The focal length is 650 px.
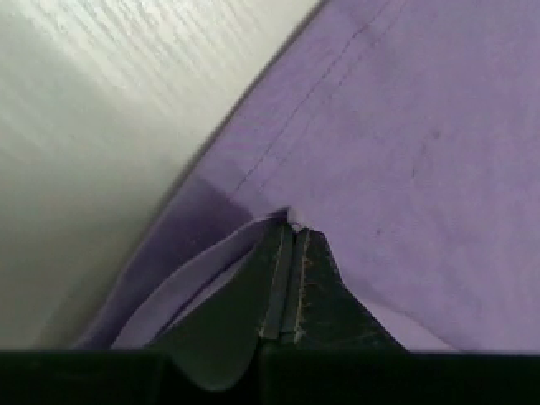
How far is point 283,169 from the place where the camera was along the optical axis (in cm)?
17.9

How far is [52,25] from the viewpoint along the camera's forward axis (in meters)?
0.134

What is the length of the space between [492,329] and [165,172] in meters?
0.177

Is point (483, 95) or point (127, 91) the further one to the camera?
point (483, 95)

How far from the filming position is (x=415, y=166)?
0.687 ft

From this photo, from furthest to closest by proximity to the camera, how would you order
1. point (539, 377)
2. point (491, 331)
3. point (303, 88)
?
point (491, 331), point (303, 88), point (539, 377)

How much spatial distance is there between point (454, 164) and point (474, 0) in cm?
5.5

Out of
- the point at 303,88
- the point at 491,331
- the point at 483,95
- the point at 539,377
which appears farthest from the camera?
the point at 491,331

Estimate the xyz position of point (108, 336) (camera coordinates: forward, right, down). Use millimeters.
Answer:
(165, -40, 33)

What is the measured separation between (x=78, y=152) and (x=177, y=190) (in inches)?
1.08

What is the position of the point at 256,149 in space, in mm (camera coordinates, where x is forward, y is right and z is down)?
(172, -3, -14)

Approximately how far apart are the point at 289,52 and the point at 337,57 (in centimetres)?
1.6

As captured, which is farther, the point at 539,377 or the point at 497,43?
the point at 497,43

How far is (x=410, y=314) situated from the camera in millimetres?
236

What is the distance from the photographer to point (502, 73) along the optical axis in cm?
21.8

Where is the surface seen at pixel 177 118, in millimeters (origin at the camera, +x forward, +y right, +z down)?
(157, -22, -20)

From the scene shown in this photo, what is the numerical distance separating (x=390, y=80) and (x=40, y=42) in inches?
3.93

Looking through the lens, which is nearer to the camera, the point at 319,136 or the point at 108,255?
the point at 108,255

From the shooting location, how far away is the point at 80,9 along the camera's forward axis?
0.444 ft

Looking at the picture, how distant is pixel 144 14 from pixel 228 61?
2.4 cm

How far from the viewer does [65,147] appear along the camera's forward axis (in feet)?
0.474

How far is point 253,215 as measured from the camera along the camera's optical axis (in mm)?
179

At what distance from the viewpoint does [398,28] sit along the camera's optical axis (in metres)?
0.184
